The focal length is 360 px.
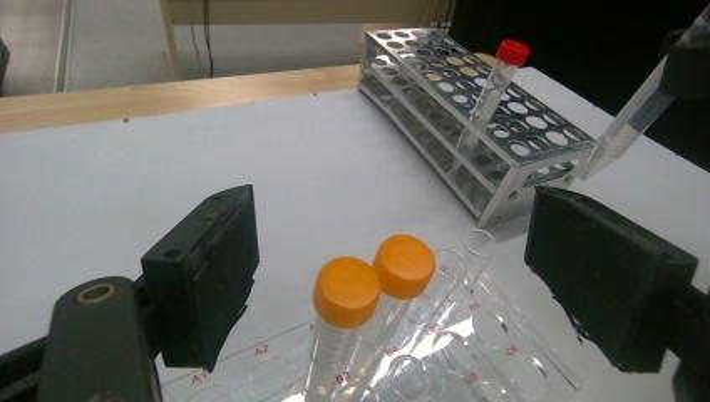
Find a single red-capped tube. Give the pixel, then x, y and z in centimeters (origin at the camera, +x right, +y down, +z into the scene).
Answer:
(493, 87), at (10.7, -8.8, 28.2)

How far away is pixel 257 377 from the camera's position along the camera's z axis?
139 millimetres

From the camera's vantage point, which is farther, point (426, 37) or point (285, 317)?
point (426, 37)

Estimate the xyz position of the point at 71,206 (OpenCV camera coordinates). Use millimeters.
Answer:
(-209, 4, 266)

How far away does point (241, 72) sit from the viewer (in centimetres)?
190.9

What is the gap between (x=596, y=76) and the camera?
1.06 metres

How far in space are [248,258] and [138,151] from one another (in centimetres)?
29.1

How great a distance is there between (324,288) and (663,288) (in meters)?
0.08

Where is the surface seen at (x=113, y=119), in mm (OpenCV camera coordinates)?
(-253, -85, 377)

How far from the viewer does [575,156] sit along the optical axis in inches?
11.59

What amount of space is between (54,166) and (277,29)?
240.5 centimetres

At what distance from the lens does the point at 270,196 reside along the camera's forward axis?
0.30 metres

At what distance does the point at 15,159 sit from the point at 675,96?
441mm

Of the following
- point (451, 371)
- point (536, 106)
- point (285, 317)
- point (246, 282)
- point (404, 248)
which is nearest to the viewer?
point (246, 282)

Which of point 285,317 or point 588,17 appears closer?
point 285,317

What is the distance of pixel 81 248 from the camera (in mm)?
243

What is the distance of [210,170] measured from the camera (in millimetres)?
316

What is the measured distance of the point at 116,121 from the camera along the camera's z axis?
1.128 ft
